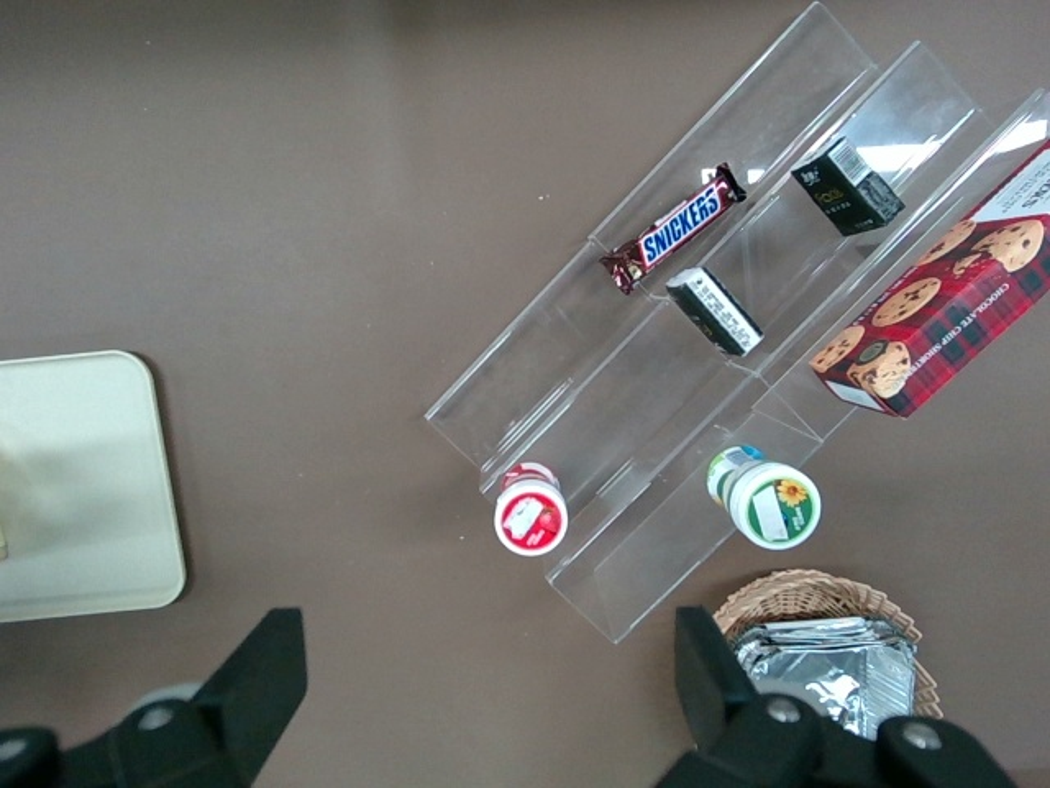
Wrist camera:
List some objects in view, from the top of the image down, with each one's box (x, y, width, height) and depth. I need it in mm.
- clear acrylic tiered organizer: [427, 3, 577, 639]; 619 mm
- small black box: [792, 138, 112, 98]; 455 mm
- chocolate candy bar: [600, 164, 146, 130]; 518 mm
- chocolate candy bar: [666, 266, 97, 90]; 448 mm
- white green-lidded container: [707, 447, 115, 103]; 380 mm
- white red-lidded container: [494, 463, 74, 94]; 429 mm
- wicker basket: [714, 570, 229, 149]; 625 mm

